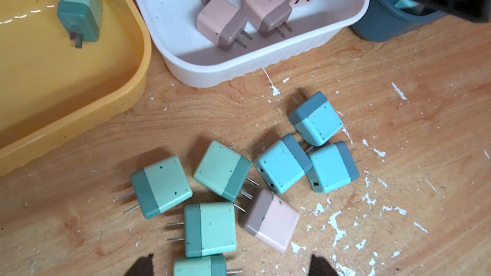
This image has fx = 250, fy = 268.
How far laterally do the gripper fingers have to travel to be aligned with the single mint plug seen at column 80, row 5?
Left: 13.9 centimetres
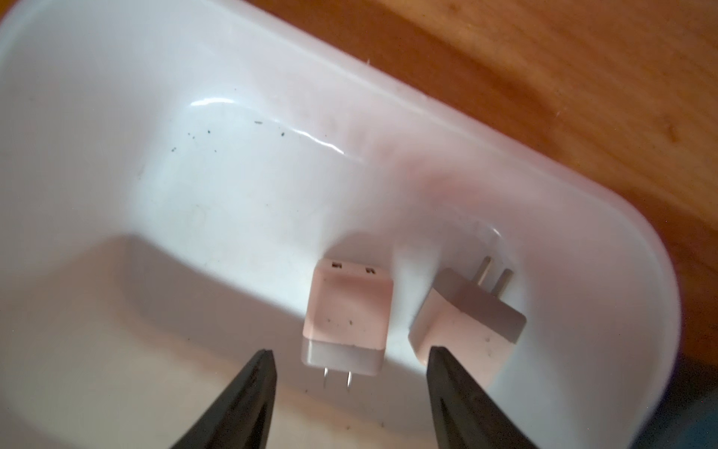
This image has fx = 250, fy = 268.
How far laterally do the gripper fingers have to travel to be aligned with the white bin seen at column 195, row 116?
Left: 8.7 centimetres
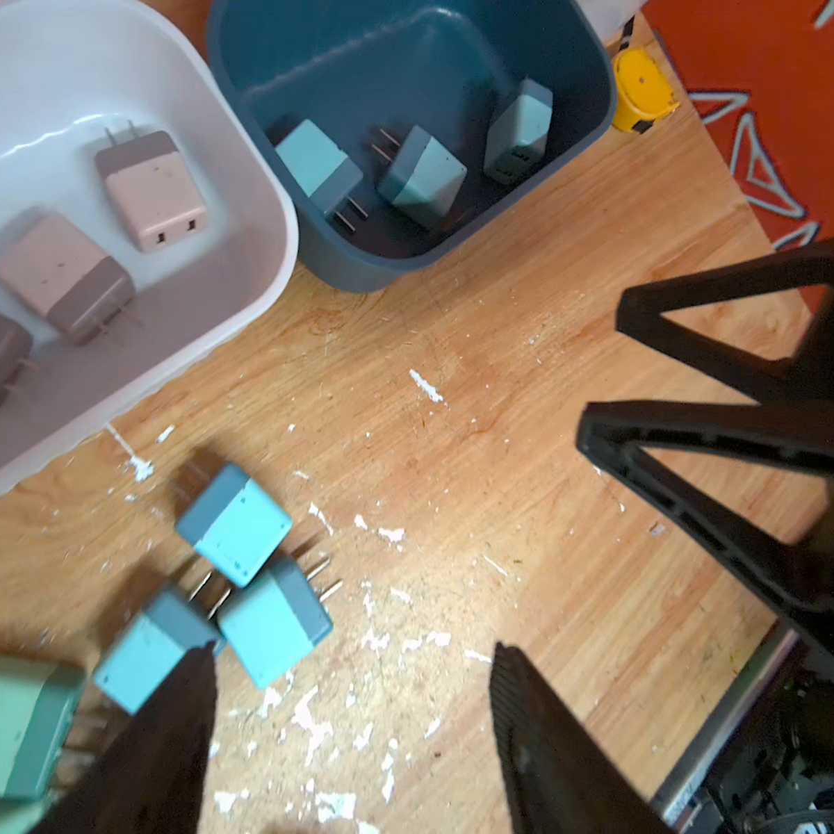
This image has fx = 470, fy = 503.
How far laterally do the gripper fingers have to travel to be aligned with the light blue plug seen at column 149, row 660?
Left: 9.0 centimetres
